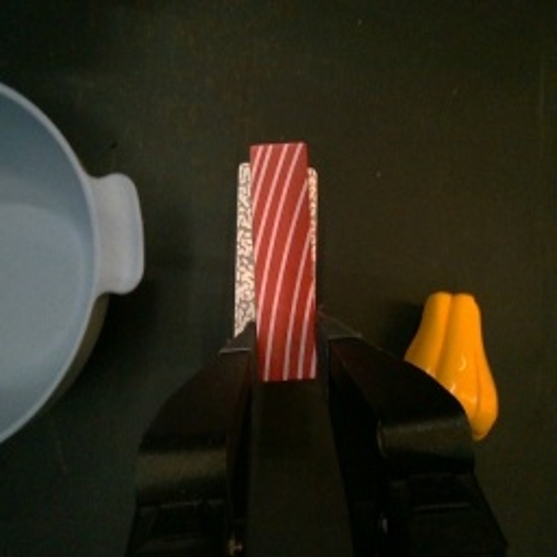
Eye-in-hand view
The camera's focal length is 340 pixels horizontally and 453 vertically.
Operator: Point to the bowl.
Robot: (57, 262)
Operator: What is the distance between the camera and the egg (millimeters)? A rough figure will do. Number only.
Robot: not visible
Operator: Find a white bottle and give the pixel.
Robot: not in frame
